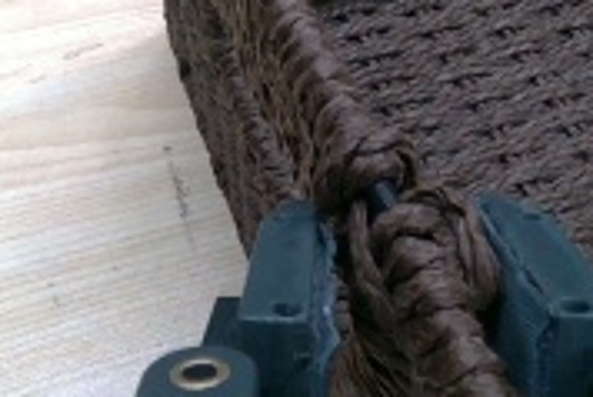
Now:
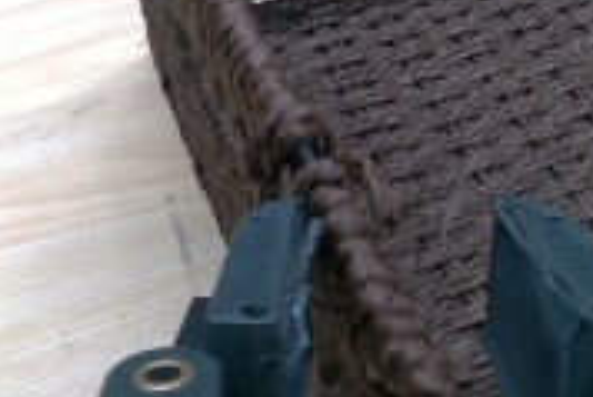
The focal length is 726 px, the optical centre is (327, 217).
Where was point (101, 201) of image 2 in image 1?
[94, 149]
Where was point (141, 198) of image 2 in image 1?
[137, 147]
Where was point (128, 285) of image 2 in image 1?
[121, 237]
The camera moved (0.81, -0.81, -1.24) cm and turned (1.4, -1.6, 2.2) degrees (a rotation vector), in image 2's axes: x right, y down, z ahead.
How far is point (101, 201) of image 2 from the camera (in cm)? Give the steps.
Match in image 1: (94, 149)
Lens distortion: small
Without the rotation = (94, 149) rotated by (-1.4, 1.6, -2.2) degrees = (115, 176)
Disparity in y = 176 - 201 = -25 px
Pixels from centre = 176 - 217 = -41 px
Depth = (focal length * move down - pixels from centre * move ahead) / disparity = (726 * (-0.81) - (-41) * (-1.24)) / (-25) = (-588.06 - 50.84) / (-25) = -638.9 / (-25) = 25.6 cm
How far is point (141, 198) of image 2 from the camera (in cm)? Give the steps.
Match in image 1: (137, 147)
Lens distortion: small
Without the rotation = (137, 147) rotated by (-1.4, 1.6, -2.2) degrees = (157, 172)
Disparity in y = 172 - 198 = -26 px
Pixels from centre = 172 - 217 = -45 px
Depth = (focal length * move down - pixels from centre * move ahead) / disparity = (726 * (-0.81) - (-45) * (-1.24)) / (-26) = (-588.06 - 55.8) / (-26) = -643.86 / (-26) = 24.8 cm
